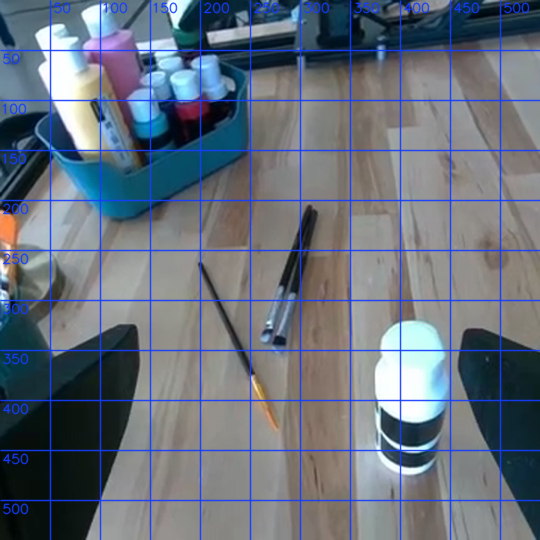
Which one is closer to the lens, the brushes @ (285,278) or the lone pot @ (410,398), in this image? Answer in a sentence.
It looks like the lone pot is nearer.
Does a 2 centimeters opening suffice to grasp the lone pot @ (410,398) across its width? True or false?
false
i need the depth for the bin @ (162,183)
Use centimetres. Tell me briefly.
Close to 48.0 centimeters.
